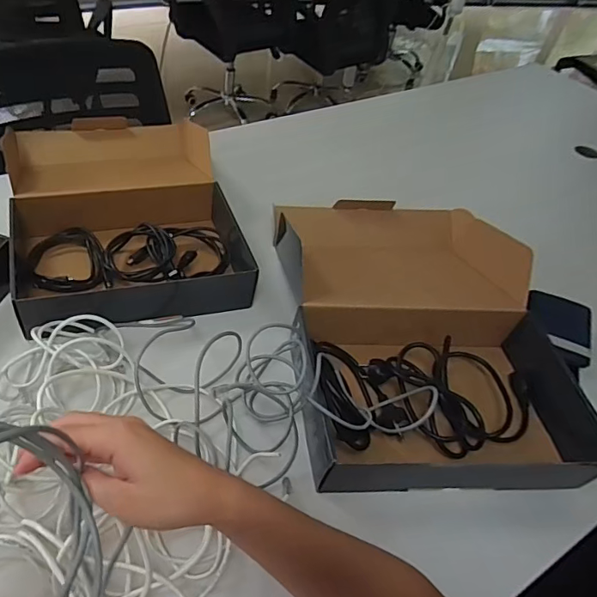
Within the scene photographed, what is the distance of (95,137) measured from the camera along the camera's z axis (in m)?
0.981

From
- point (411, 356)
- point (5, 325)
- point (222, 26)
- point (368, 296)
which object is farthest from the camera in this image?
point (222, 26)

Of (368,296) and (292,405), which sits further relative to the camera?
(368,296)

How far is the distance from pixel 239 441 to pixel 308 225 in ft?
1.438

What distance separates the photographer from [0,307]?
2.071ft

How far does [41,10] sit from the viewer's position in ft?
5.324

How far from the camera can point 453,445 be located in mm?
651

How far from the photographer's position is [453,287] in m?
0.862

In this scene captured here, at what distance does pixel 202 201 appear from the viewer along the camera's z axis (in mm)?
855

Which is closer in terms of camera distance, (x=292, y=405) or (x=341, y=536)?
(x=341, y=536)

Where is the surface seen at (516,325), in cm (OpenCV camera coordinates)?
(30.9, 4.6, 76.1)

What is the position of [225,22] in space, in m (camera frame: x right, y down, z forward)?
(-0.343, -1.207, 2.251)

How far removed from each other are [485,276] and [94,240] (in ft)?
2.091

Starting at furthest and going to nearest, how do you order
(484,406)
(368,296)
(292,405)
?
(368,296)
(484,406)
(292,405)

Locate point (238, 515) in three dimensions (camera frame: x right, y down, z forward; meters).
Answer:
(-0.042, 0.154, 0.323)

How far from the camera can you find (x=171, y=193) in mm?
844

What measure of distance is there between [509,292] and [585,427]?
0.214 meters

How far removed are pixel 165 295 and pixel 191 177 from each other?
0.254 m

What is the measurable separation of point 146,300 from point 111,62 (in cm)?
60.9

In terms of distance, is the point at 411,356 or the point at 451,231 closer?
the point at 411,356

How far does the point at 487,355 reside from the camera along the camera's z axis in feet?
2.490

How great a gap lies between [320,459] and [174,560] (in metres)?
0.202

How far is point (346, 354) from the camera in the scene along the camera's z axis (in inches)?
27.36
